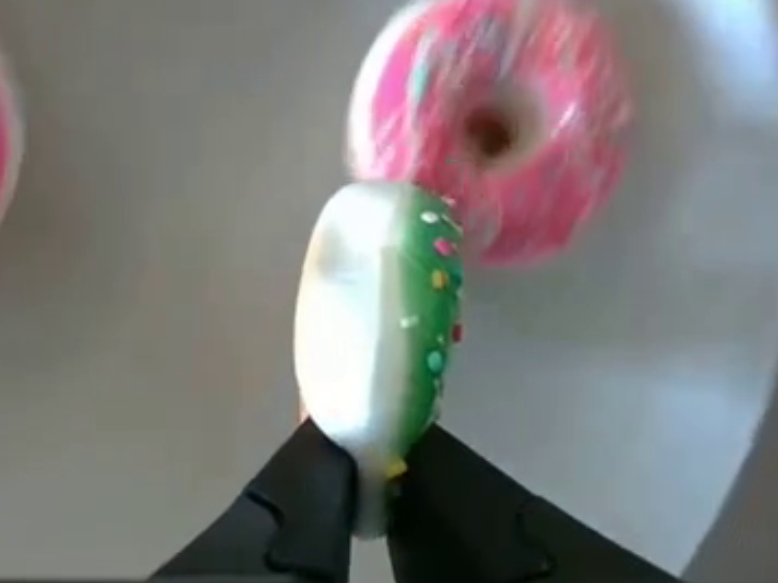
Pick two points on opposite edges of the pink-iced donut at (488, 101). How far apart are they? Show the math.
Physical size ≈ 4.9 cm
Opposite edges: (385, 31), (610, 188)
Apparent size = √((610 − 385)² + (188 − 31)²) = 274 px
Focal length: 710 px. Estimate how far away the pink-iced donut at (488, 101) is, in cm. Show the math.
Distance from the camera = focal length × physical size / apparent size = 710 × 4.9 / 274 = 12.7 cm
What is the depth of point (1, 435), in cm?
13.0
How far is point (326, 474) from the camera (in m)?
0.079
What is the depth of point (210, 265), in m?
0.133
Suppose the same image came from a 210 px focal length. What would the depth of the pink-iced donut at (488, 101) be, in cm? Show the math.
Distance from the camera = focal length × physical size / apparent size = 210 × 4.9 / 274 = 3.8 cm
